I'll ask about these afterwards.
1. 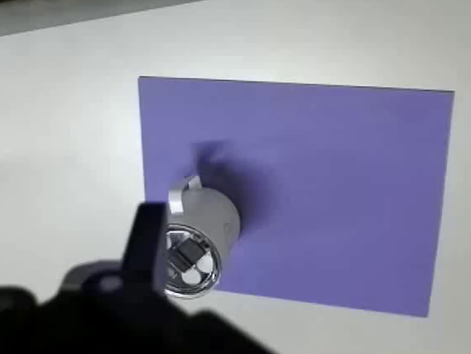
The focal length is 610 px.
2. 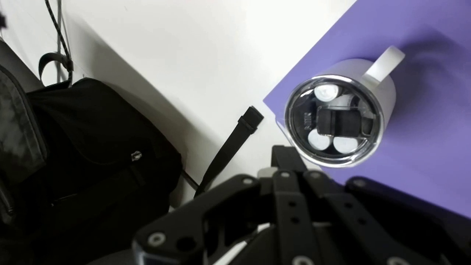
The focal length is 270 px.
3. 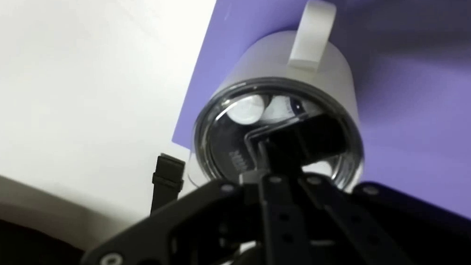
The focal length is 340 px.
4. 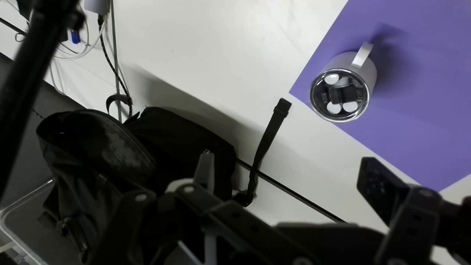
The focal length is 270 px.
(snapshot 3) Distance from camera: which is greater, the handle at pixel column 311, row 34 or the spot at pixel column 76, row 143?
spot at pixel column 76, row 143
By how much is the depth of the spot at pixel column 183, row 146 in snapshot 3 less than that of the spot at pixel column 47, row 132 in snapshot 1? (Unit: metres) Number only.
0.395
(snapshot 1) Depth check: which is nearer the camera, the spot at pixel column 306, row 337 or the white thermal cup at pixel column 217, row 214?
white thermal cup at pixel column 217, row 214
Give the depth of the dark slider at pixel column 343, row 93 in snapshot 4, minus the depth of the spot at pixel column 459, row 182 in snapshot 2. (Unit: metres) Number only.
0.111
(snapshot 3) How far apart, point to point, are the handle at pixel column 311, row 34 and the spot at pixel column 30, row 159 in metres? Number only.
0.350
